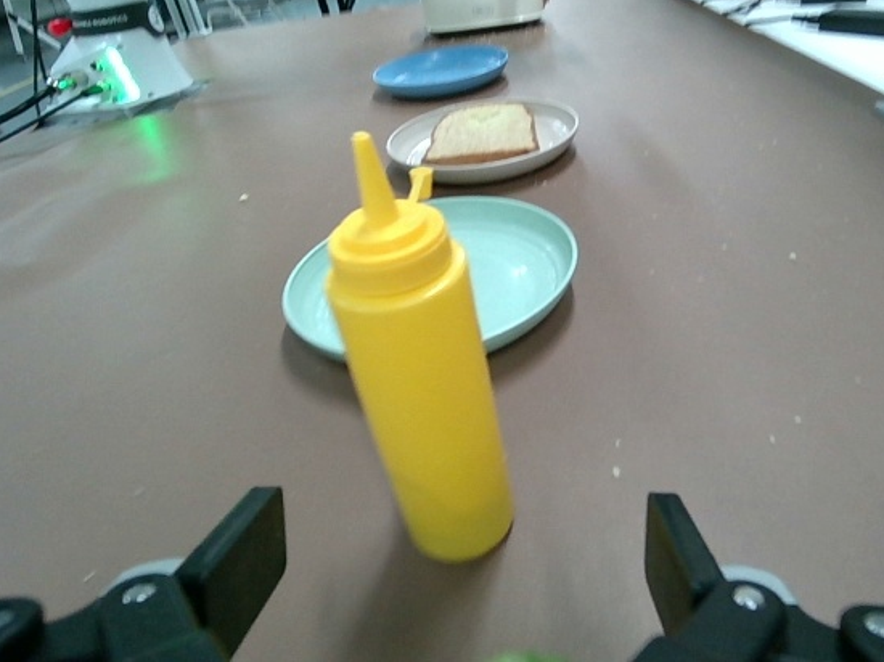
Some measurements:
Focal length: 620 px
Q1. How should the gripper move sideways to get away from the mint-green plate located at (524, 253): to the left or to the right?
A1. Left

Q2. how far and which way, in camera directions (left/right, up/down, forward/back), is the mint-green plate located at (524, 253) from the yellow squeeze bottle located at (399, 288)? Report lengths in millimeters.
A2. 43 mm right, 22 mm up, 269 mm forward

